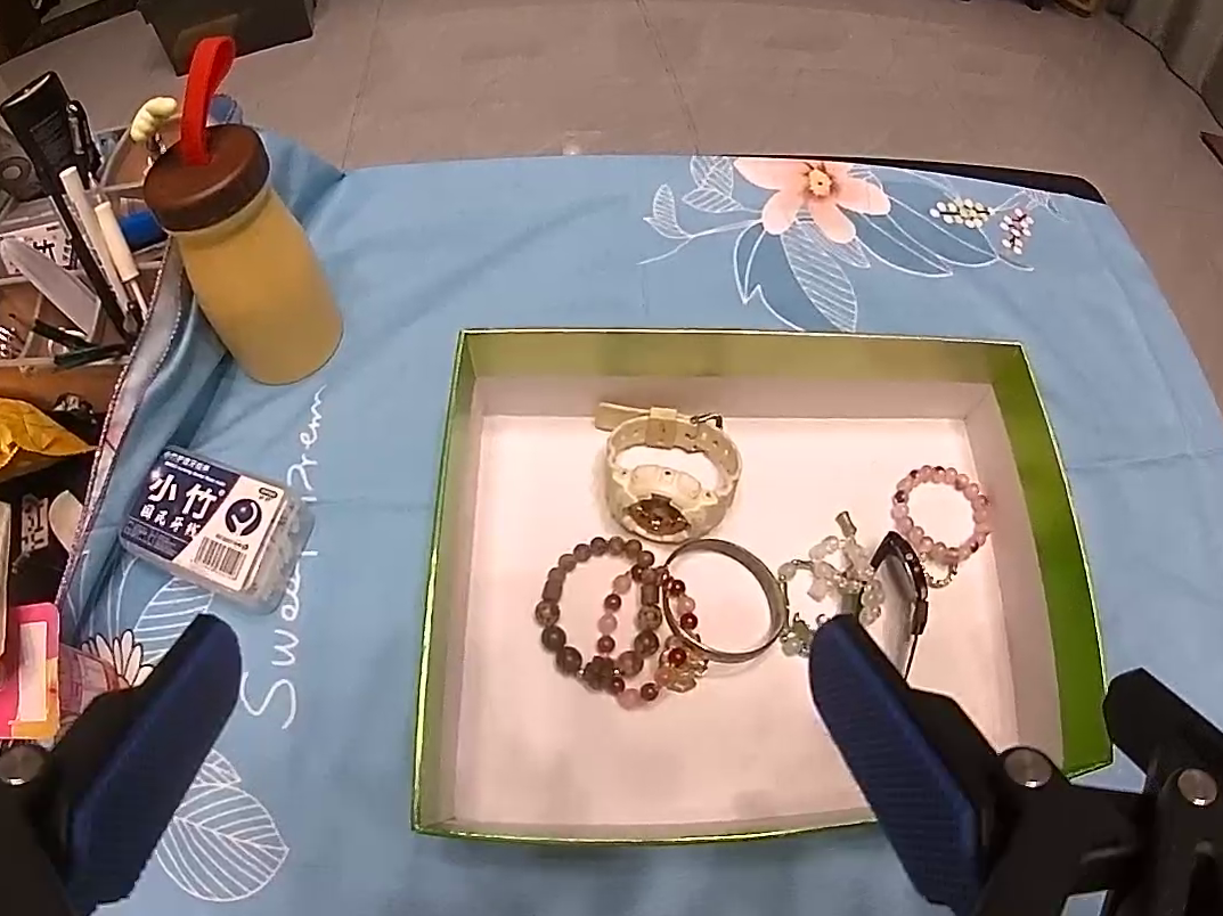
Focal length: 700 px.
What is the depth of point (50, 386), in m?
0.349
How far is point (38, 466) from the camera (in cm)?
34.9
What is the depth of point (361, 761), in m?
0.281
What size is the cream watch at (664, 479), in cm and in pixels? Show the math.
Real size ≈ 6.4 cm
Edge pixels: (659, 542), (670, 409)
Size in the image = √((670 − 659)² + (542 − 409)²) = 133 px
